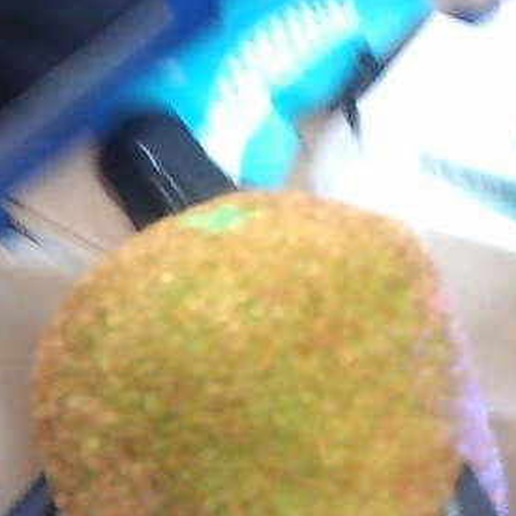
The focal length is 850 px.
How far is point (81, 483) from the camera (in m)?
0.080
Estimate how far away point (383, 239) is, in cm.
8.9
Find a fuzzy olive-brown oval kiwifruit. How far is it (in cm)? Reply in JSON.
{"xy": [250, 393], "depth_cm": 7.6}
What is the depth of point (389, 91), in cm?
55.1
